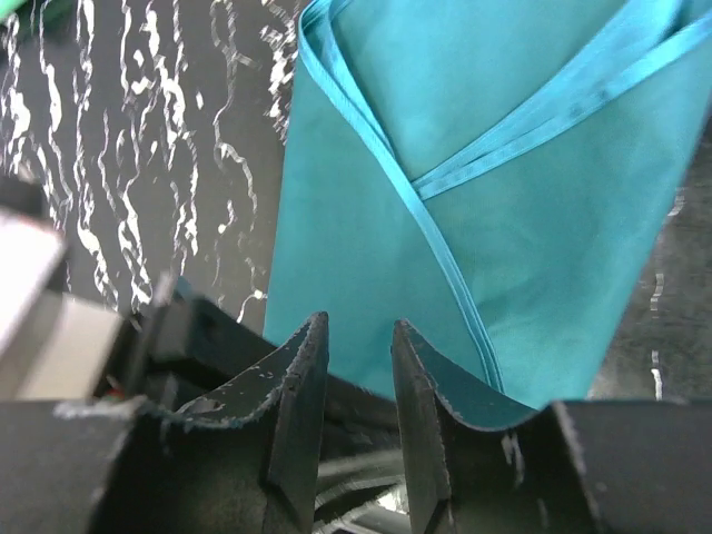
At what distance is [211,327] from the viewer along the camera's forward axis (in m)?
0.13

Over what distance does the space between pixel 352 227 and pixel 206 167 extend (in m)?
0.13

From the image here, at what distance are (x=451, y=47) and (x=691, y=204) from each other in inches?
5.85

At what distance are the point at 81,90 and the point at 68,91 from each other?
0.02m

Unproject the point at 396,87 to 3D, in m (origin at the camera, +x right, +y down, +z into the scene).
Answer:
(0.021, -0.110, 0.259)

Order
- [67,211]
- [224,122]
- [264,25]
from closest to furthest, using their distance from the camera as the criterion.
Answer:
[264,25] < [224,122] < [67,211]

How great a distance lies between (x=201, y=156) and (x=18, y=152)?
0.759ft

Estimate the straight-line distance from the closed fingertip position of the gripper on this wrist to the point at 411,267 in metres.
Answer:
0.13

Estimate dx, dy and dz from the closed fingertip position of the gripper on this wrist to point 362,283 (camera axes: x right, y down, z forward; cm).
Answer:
(0.3, -1.2, 13.6)

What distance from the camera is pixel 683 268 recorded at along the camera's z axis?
8.57 inches

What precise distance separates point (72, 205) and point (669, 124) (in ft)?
1.49

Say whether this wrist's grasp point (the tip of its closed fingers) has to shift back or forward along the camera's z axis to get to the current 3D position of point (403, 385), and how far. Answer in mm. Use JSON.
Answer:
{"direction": "back", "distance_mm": 30}

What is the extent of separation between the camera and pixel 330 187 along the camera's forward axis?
0.29 meters

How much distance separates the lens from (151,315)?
0.13 metres

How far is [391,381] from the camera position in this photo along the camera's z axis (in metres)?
0.29

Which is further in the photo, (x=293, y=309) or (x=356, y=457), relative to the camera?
(x=293, y=309)

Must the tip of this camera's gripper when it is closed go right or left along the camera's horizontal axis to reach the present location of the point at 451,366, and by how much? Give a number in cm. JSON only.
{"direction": "right", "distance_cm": 2.3}

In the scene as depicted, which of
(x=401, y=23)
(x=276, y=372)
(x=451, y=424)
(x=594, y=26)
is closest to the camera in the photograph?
(x=451, y=424)

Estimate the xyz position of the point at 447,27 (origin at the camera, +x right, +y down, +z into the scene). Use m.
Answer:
(0.049, -0.137, 0.241)

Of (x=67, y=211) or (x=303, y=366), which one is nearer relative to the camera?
(x=303, y=366)

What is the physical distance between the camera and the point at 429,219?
264 mm

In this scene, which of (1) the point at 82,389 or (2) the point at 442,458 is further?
(1) the point at 82,389

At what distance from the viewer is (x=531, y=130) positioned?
233mm

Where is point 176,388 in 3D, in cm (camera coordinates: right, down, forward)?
(-5.3, 3.4, 12.4)

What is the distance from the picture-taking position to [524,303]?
247mm

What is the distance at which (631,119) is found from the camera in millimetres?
207

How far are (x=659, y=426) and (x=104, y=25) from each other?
1.445 ft
